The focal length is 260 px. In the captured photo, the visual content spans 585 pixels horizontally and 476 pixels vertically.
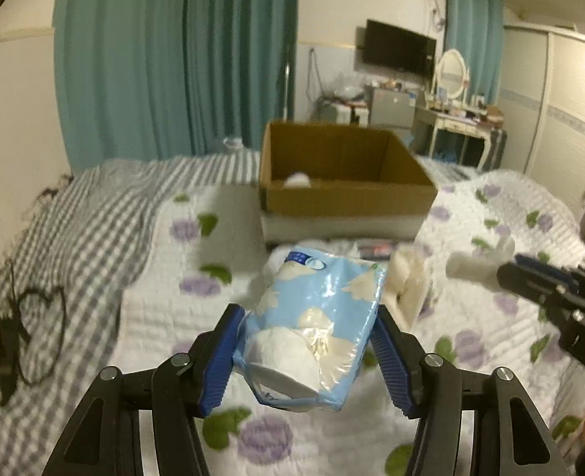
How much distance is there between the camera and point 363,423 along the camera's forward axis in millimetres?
165

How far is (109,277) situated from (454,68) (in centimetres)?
283.6

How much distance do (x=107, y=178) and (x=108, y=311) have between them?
0.335 metres

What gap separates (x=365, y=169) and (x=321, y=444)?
0.433 m

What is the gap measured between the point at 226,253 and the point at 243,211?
8.0cm

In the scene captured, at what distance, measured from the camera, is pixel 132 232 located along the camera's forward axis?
0.316 metres

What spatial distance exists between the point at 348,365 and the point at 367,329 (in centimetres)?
1.9

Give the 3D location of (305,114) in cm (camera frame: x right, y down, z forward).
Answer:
(10.2, -105.6, 202.9)

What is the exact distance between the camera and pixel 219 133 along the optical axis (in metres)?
2.049

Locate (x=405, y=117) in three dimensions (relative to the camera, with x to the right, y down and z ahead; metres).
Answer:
(0.883, -0.957, 1.739)

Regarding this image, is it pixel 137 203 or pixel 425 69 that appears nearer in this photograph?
pixel 137 203

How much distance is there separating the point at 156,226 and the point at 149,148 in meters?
1.179

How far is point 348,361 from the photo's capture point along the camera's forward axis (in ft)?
0.285

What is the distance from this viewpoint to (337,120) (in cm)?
168.5

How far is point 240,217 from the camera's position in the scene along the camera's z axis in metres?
0.371

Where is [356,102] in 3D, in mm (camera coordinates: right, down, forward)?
(457, -996, 1662)

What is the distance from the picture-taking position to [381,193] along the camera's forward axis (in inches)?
10.74

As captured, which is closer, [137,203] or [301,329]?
[301,329]

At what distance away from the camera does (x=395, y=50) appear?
1.646 meters

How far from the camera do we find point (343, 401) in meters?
0.078

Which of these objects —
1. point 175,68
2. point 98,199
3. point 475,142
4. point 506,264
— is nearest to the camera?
point 506,264

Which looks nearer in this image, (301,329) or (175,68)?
(301,329)

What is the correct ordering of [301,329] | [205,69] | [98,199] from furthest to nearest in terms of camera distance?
[205,69], [98,199], [301,329]
